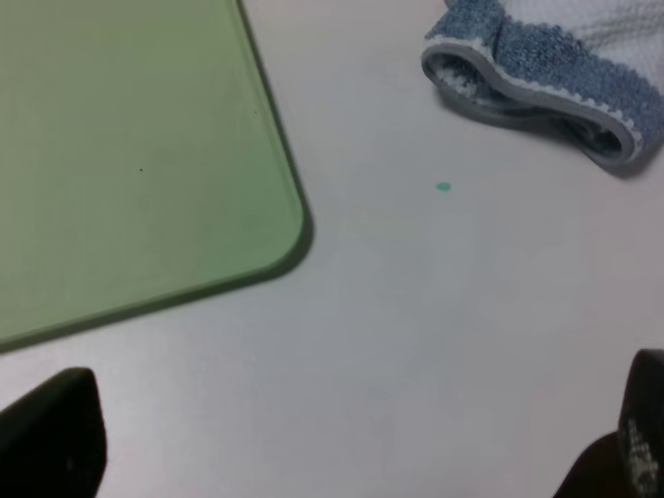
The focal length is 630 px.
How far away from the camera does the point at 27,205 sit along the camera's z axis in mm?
366

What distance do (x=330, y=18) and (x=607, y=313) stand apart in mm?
260

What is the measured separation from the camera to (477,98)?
0.394 metres

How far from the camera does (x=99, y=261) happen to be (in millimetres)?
351

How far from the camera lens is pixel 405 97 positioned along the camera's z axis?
15.99 inches

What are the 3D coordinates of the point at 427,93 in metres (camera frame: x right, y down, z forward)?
(0.061, -0.099, 0.406)

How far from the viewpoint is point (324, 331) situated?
338mm

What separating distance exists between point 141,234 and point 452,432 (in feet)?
0.654

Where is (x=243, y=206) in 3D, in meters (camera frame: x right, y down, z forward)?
(-0.052, -0.024, 0.365)

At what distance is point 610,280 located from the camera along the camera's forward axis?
35.0 cm

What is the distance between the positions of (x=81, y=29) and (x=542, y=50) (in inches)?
11.54

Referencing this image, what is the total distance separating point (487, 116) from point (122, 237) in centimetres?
23.1

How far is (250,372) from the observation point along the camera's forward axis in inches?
12.96

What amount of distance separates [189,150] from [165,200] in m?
0.036

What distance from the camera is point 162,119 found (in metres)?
0.392

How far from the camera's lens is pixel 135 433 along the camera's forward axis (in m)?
0.318

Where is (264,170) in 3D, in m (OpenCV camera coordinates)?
(-0.041, -0.046, 0.375)

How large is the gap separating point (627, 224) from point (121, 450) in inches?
11.84
